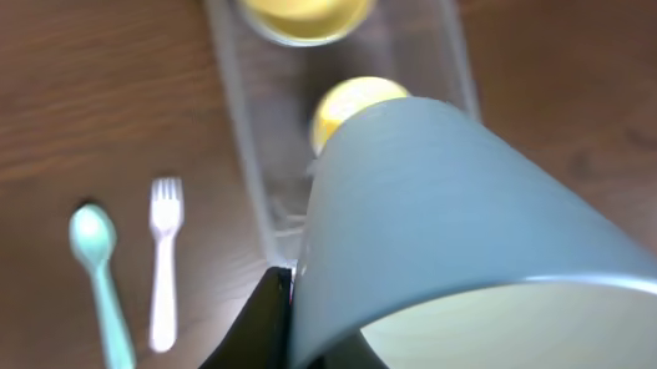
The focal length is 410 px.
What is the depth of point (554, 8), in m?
0.438
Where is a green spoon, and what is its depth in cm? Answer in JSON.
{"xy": [91, 227], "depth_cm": 36.3}
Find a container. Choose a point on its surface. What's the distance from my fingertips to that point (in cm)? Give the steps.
Where the fingertips would meet: pixel (285, 289), depth ≈ 9.5 cm
Container: pixel (404, 46), depth ≈ 41.6 cm
Forward = object depth - fingertip depth = 41.6 - 9.5 = 32.1 cm
Right of the fingertips ≈ 11.9 cm
Down from the fingertips ≈ -13.5 cm
Distance = sqrt(forward^2 + right^2 + down^2) = sqrt(32.1^2 + 11.9^2 + (-13.5)^2) = 36.8 cm
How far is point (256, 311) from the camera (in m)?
0.073
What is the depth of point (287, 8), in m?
0.357
